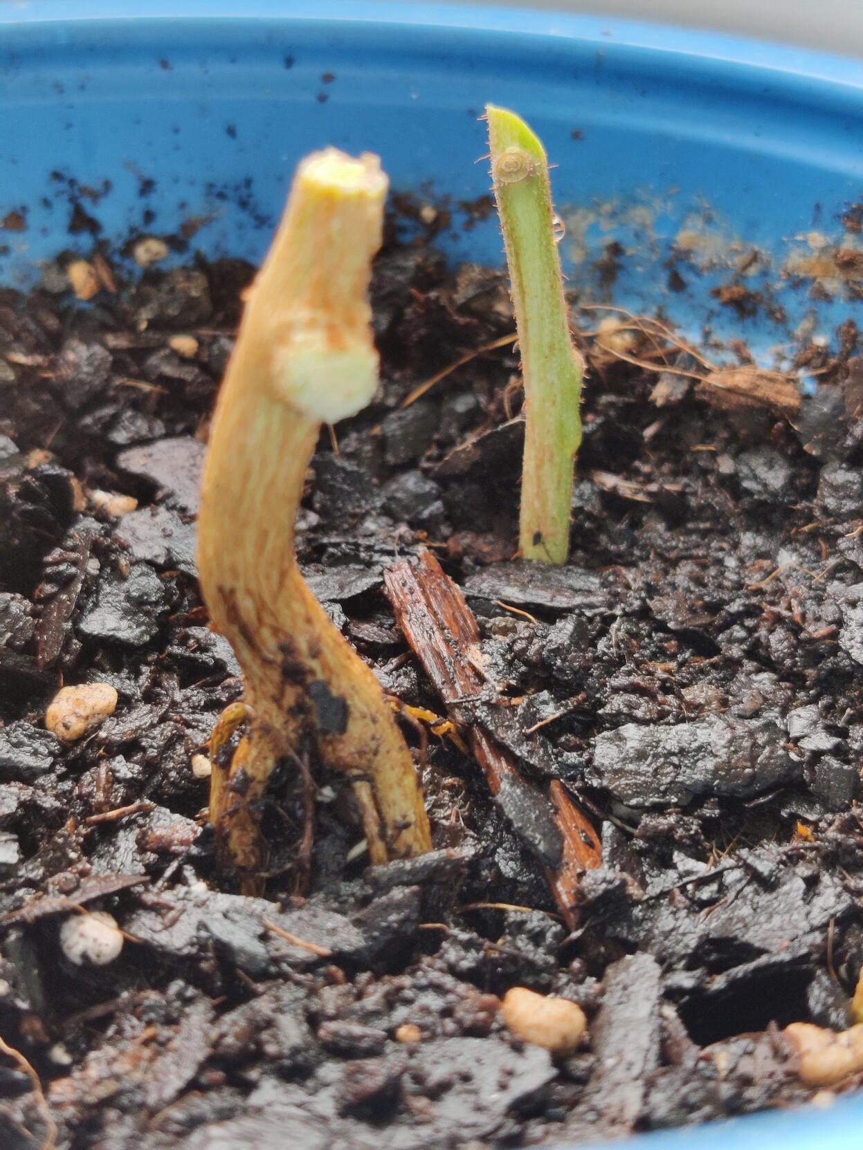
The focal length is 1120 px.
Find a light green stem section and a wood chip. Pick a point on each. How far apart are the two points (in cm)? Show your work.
Light green stem section: pixel (538, 336), depth ≈ 9.4 cm
Wood chip: pixel (463, 681), depth ≈ 9.3 cm
Difference in the image plane ≈ 3.0 cm
Depth difference = 9.4 - 9.3 = 0.1 cm
Straight-line distance = √(difference in the image plane² + depth difference²) = √(3.0² + 0.1²) = 3.0 cm
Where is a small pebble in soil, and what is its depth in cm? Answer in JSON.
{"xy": [544, 1020], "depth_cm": 7.2}
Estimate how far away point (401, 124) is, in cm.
12.6
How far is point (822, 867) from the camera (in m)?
0.084
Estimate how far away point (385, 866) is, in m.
0.079
